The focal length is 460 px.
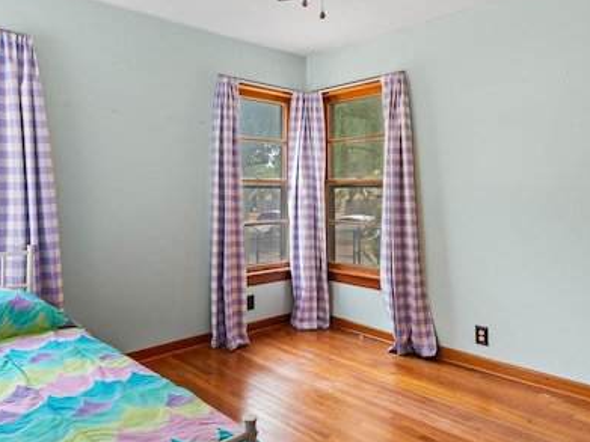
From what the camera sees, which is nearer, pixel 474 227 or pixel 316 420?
pixel 316 420

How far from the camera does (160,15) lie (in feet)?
10.6

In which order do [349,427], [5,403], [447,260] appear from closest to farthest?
[5,403] → [349,427] → [447,260]

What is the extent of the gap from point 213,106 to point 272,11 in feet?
2.83

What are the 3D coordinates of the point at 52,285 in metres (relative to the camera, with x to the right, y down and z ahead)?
(-1.46, 0.39, 2.66)

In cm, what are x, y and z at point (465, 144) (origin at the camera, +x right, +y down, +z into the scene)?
(120, -55, 339)

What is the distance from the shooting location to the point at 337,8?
126 inches

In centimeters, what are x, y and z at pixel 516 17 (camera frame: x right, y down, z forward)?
(143, -133, 311)

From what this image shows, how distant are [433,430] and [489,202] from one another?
1583mm

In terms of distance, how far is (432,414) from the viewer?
269cm

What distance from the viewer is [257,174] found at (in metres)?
4.19

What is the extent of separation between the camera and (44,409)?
1.47m

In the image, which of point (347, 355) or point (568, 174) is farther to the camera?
point (347, 355)

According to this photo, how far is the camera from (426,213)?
3622mm

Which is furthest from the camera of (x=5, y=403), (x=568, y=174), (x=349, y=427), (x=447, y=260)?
(x=447, y=260)

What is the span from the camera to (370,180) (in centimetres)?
405

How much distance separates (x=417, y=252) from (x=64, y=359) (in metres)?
2.56

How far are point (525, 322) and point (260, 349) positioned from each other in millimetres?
1891

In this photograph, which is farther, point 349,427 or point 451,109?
point 451,109

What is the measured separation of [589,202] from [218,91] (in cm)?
263

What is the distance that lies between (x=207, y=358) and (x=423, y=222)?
76.4 inches

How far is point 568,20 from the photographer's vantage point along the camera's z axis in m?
2.92

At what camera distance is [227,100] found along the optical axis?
3650 mm
